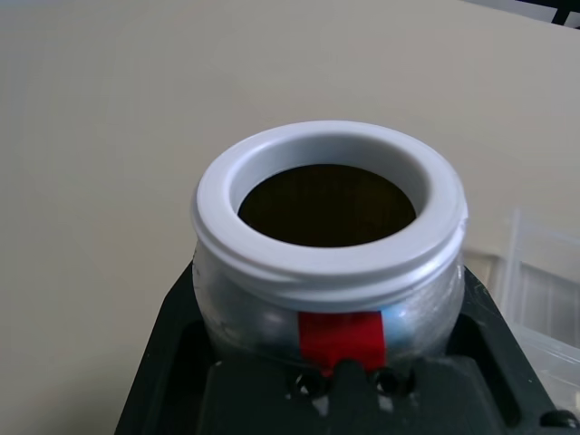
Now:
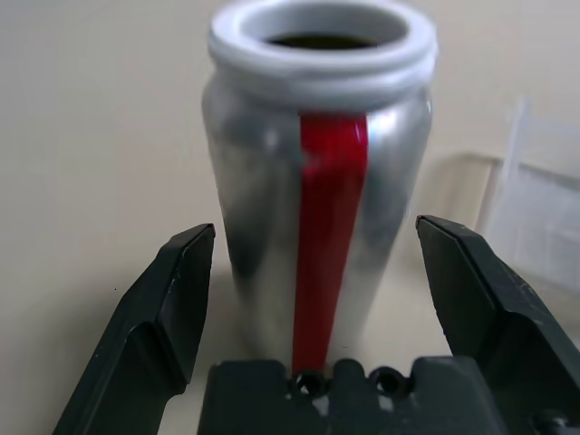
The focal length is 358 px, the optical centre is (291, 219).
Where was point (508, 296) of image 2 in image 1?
on the gripper
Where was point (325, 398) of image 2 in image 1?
on the gripper
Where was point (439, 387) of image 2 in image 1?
on the gripper
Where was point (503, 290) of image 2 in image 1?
on the gripper
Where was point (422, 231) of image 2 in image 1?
hidden
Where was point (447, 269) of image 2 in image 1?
out of view
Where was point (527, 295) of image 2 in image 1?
on the gripper
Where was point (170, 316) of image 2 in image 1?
on the gripper
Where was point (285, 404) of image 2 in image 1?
on the gripper
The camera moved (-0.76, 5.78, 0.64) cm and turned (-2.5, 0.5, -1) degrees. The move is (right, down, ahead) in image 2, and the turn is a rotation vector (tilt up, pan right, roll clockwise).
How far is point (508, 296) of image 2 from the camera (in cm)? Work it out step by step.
Same point in image 1: it moves with the camera, so can't triangulate
Estimated depth ≈ 8.1 cm
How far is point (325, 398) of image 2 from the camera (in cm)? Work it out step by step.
Same point in image 1: it moves with the camera, so can't triangulate
Estimated depth ≈ 6.1 cm
